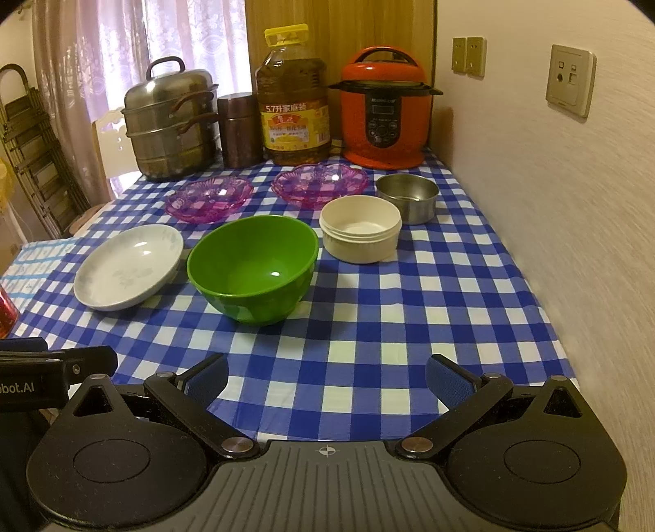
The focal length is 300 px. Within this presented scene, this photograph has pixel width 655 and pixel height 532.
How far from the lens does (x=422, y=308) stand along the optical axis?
0.359 metres

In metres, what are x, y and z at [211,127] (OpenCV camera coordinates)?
(-0.309, -0.425, 0.714)

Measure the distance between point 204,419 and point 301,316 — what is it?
0.286 meters

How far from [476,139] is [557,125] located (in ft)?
0.871

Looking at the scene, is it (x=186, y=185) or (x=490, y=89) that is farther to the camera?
(x=186, y=185)

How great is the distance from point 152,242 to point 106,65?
71.64 inches

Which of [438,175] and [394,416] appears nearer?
[394,416]

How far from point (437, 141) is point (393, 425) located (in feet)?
2.508

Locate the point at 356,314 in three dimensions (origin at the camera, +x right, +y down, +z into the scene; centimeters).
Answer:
(3.6, 3.6, 35.5)

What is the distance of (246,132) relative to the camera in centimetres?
69.9

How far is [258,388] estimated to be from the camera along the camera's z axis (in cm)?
28.1

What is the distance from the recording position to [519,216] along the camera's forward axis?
1.332 feet

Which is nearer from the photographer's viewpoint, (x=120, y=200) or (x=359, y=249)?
(x=359, y=249)

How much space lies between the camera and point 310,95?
1.974ft

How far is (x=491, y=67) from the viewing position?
1.288 ft

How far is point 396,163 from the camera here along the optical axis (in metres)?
0.663

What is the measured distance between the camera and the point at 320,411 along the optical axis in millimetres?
262
